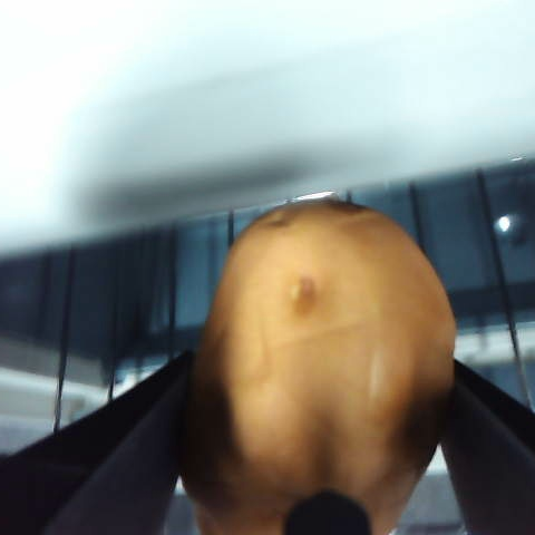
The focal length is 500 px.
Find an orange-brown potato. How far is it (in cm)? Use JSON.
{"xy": [323, 373], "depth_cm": 9.0}
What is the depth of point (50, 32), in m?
0.088
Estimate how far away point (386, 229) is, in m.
0.105
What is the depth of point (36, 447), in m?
0.079
